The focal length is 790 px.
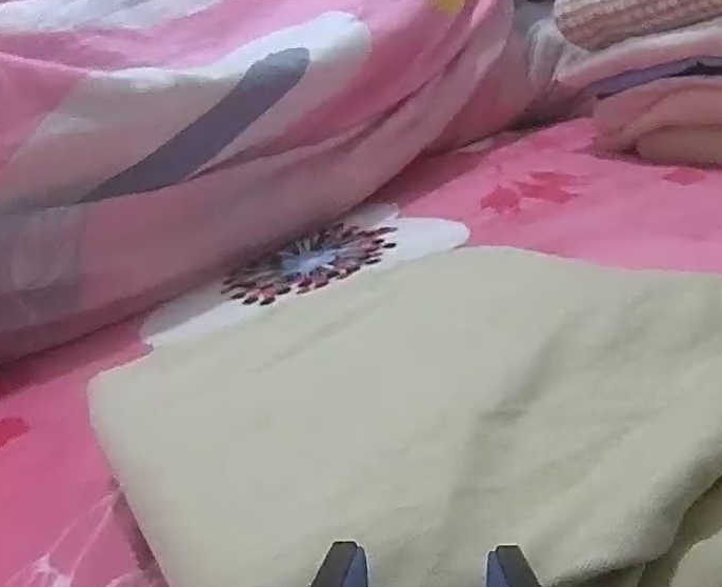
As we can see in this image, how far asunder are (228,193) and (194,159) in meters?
0.04

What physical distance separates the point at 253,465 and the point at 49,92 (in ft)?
1.09

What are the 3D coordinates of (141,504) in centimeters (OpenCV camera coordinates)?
(-6.4, 5.9, 21.6)

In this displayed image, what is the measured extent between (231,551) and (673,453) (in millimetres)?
105

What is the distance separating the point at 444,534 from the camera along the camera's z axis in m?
0.16

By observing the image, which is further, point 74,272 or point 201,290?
point 201,290

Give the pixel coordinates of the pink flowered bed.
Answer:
[635,194]

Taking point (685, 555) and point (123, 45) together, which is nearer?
point (685, 555)

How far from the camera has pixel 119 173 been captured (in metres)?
0.49

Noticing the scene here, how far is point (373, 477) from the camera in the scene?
0.622ft

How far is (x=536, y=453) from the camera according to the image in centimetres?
18.5

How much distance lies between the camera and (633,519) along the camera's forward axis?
14.9cm

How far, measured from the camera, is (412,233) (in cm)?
59.6

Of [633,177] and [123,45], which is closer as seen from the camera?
[123,45]

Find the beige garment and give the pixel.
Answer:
(487, 409)

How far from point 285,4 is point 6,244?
0.34 m

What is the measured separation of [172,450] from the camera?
0.23 metres

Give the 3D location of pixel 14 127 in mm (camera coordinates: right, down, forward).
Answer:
(-209, -103, 438)

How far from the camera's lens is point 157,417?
10.24 inches
